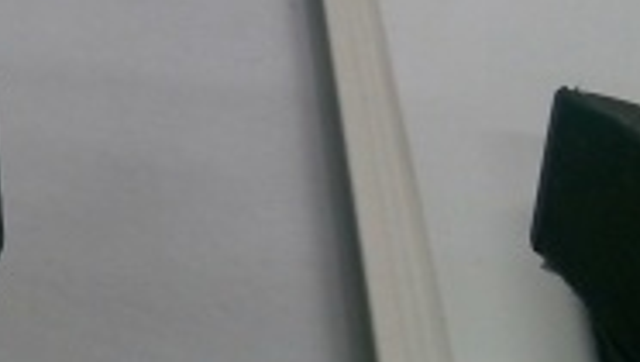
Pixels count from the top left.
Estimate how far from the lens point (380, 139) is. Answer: 0.192 m
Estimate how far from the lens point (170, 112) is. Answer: 0.191 m
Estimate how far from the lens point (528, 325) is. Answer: 0.185 m
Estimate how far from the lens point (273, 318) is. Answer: 0.169 m
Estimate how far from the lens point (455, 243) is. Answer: 0.191 m
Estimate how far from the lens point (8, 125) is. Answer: 0.175 m
